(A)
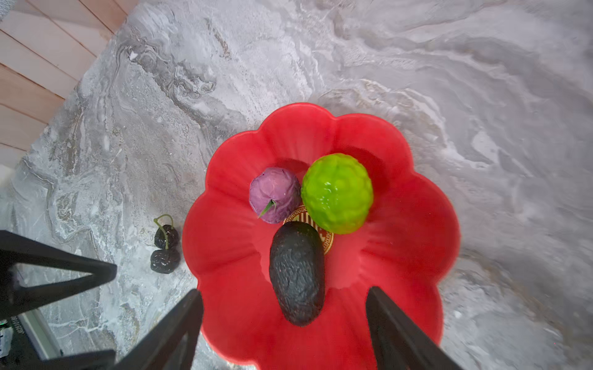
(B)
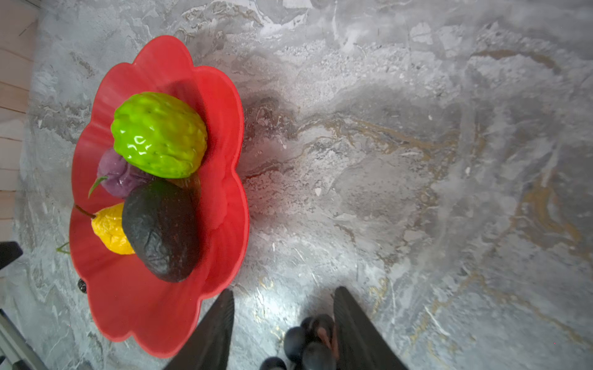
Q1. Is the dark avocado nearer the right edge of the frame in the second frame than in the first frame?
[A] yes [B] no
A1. B

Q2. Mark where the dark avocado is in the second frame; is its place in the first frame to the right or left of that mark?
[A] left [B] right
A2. B

